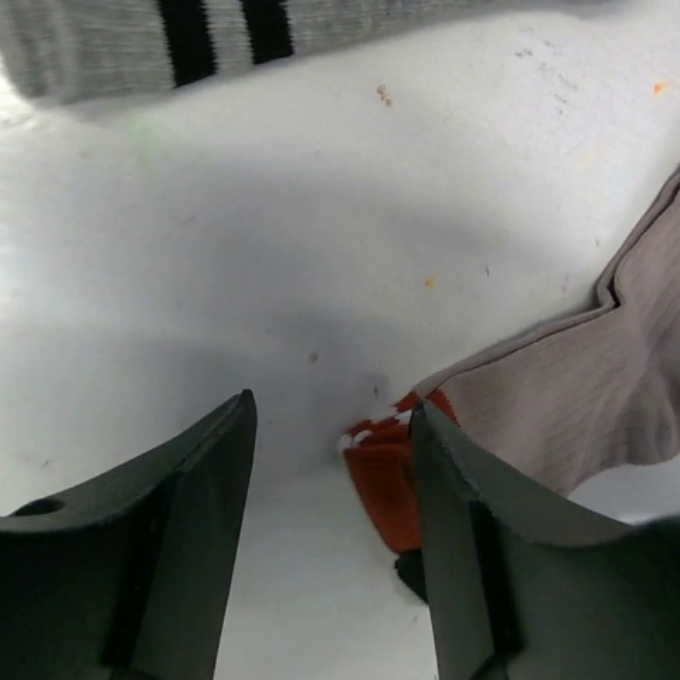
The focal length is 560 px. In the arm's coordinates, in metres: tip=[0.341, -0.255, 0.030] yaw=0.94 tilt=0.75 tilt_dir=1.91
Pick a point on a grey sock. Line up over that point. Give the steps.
Grey sock: at (70, 50)
Where the gripper would land: (303, 386)
Offset right in the picture ≈ -0.054 m
Offset up in the picture ≈ 0.082 m
Picture right, in the arm's axes = (cos(yaw), sin(yaw)) = (cos(0.94), sin(0.94)) = (0.590, 0.808)
Picture up, in the arm's axes = (-sin(yaw), cos(yaw)) = (-0.808, 0.590)
Move = offset right × picture right + offset up × picture up = -0.054 × (0.590, 0.808) + 0.082 × (-0.808, 0.590) = (-0.098, 0.005) m
New position = tip + move = (0.341, -0.255) + (-0.098, 0.005) = (0.243, -0.250) m
Distance to move = √((-0.098)² + 0.005²) = 0.098 m
Already lined up (within 0.02 m)? 0.098 ≥ 0.02, so no
